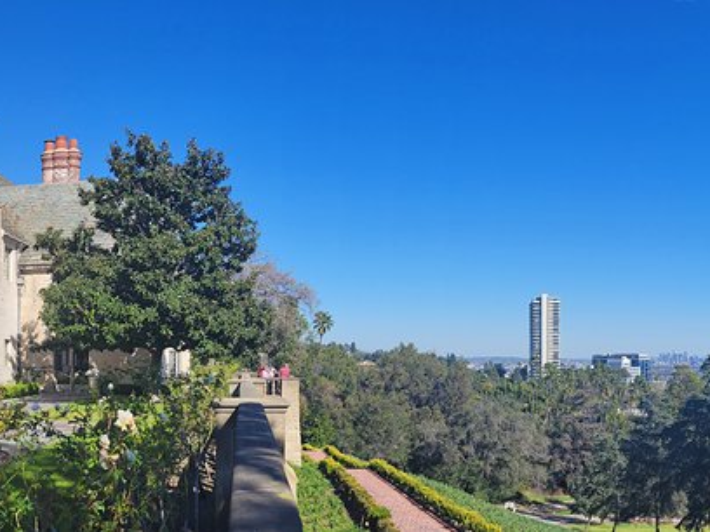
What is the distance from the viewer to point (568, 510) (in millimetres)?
68427

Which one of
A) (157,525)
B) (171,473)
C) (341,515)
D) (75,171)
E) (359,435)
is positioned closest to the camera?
(157,525)

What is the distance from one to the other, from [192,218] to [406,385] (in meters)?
48.1

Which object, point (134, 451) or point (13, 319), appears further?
point (13, 319)

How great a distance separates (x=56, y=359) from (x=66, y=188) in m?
8.87

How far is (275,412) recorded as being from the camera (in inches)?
384

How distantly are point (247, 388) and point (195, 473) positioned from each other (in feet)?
27.2

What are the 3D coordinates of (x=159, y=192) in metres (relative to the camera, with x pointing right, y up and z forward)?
(-6.94, 2.62, 23.49)

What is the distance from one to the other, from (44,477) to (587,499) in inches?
2548

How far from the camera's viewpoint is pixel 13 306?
1112 inches

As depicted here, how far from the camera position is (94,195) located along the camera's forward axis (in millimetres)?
24016

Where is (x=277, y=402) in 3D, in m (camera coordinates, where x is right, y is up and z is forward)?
(-1.15, -1.99, 9.90)

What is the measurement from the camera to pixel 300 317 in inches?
1668

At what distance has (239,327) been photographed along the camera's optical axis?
22.6 metres

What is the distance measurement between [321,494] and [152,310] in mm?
7786

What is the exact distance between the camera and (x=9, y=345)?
1104 inches

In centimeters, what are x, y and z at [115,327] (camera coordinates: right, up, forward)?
(-758, -196, 2083)

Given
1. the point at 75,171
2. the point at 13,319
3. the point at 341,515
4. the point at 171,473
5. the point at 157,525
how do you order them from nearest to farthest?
the point at 157,525 < the point at 171,473 < the point at 341,515 < the point at 13,319 < the point at 75,171

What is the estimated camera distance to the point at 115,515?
11.2ft

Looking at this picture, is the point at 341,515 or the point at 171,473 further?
the point at 341,515

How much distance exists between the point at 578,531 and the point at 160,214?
1494 inches

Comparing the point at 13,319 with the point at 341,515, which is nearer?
the point at 341,515

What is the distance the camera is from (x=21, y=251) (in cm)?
2973
